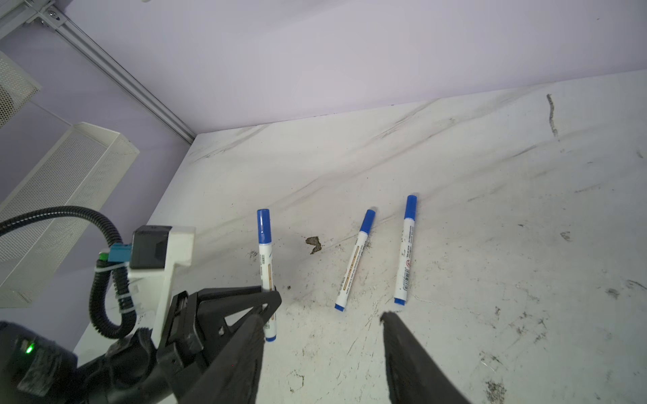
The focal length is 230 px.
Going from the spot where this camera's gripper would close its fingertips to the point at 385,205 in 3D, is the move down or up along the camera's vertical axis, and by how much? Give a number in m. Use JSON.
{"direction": "up", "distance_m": 0.036}

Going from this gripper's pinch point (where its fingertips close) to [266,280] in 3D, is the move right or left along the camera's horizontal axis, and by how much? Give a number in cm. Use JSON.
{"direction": "left", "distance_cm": 5.7}

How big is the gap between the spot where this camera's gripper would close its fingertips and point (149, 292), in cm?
17.0

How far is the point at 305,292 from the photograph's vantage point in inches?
13.23

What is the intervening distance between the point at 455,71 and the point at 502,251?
0.851ft

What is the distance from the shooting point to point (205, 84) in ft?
1.775

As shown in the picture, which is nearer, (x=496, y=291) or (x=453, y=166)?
(x=496, y=291)

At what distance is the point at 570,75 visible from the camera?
12.29 inches

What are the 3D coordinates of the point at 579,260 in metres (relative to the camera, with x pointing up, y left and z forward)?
(-0.062, -0.263, 0.230)

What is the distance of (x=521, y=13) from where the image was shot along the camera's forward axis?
27.8 cm

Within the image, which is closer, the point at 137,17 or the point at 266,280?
the point at 266,280

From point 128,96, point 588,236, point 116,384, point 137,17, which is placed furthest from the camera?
point 128,96

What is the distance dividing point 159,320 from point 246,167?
1.274 feet

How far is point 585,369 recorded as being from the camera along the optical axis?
19.7 centimetres

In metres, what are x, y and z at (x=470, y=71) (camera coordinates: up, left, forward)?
(0.178, -0.232, 0.347)

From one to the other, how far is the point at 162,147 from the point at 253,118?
0.323 meters

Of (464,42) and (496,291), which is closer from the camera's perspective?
(496,291)

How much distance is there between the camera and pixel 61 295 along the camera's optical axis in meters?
0.513

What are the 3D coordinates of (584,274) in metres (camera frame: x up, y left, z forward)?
(-0.073, -0.262, 0.224)

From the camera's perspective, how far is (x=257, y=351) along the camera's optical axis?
88 mm

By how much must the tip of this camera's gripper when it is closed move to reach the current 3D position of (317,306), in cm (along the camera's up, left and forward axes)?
(-9.6, 0.2, 22.5)

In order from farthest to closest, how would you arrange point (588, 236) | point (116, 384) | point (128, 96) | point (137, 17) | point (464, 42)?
1. point (128, 96)
2. point (137, 17)
3. point (464, 42)
4. point (588, 236)
5. point (116, 384)

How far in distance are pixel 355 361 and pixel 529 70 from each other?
0.439 m

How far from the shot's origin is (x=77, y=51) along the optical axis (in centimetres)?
52.3

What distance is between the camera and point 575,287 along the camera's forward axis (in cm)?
22.2

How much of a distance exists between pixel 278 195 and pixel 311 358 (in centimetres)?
26.2

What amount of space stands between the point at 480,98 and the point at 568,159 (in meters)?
0.142
